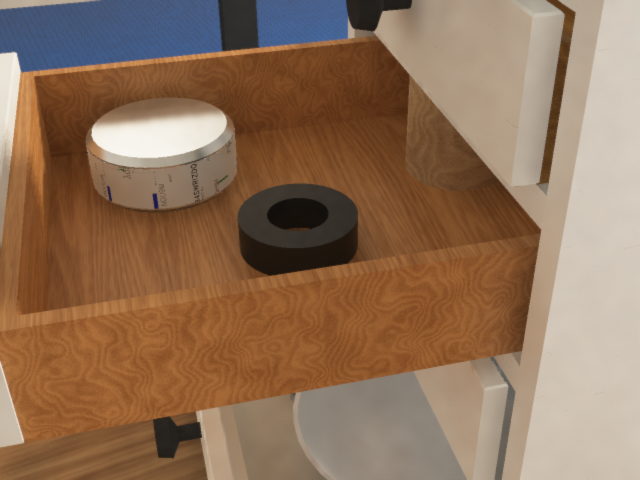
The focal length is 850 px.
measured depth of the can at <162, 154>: 462 millimetres
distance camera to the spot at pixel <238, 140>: 550 millimetres
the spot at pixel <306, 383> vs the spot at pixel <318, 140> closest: the spot at pixel <306, 383>
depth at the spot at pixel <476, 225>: 464 millimetres
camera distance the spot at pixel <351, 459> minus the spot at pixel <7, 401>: 221 millimetres
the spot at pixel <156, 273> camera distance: 431 millimetres
